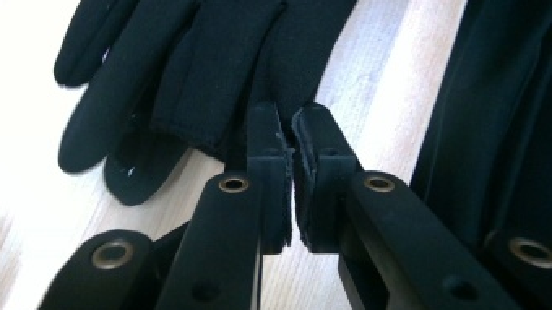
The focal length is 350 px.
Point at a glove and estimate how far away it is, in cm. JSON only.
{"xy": [207, 23], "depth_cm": 16.8}
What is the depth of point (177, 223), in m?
0.168
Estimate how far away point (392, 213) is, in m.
0.067
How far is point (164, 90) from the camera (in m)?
0.158
